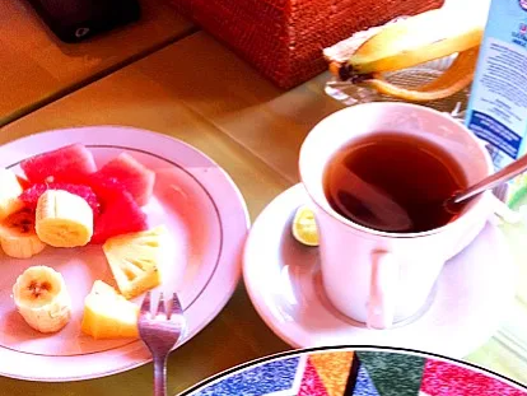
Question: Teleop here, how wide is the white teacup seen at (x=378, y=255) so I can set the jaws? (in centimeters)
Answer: Approximately 9.0 centimeters.

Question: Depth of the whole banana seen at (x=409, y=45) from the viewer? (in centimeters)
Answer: Approximately 76.3 centimeters.

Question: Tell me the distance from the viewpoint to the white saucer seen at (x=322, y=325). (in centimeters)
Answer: Approximately 64.9 centimeters.

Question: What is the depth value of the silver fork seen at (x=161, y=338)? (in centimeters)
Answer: Approximately 63.2 centimeters.

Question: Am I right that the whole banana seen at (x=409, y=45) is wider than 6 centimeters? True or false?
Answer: False.

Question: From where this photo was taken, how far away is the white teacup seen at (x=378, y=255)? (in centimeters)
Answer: Approximately 60.6 centimeters.

